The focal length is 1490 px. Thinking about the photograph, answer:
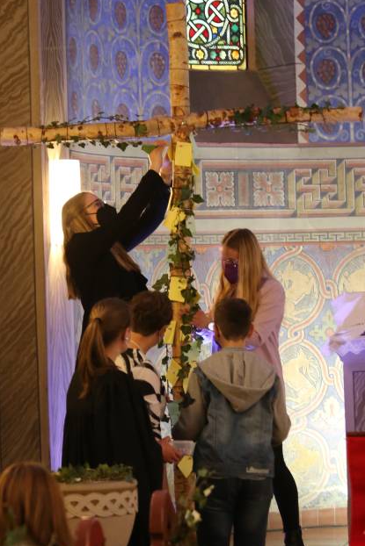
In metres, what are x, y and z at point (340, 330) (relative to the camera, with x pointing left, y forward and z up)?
(-0.86, 8.11, -0.31)

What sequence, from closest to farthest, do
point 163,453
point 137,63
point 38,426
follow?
1. point 163,453
2. point 38,426
3. point 137,63

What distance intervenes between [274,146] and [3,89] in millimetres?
2689

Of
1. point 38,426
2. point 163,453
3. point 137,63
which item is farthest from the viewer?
point 137,63

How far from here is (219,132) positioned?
10.1 m

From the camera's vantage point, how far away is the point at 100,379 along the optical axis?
5756 millimetres

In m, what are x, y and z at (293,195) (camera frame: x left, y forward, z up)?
(-0.76, 10.18, 0.53)

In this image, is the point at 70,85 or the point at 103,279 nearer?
the point at 103,279

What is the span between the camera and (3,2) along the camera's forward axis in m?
8.04

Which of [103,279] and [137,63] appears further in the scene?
[137,63]

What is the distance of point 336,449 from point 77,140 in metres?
4.00

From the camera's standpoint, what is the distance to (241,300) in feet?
20.2

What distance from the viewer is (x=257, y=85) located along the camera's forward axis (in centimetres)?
1061

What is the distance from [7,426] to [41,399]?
230mm

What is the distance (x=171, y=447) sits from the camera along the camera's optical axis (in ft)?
20.4

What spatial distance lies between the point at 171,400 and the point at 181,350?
27cm

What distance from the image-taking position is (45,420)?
8019 mm

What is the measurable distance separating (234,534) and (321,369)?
4.17 m

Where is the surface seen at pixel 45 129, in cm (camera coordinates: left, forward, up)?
(65, 703, 68)

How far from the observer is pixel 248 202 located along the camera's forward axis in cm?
1012

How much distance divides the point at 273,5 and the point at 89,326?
5.39m

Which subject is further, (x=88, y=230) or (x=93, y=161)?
(x=93, y=161)

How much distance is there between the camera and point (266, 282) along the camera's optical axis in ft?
22.6
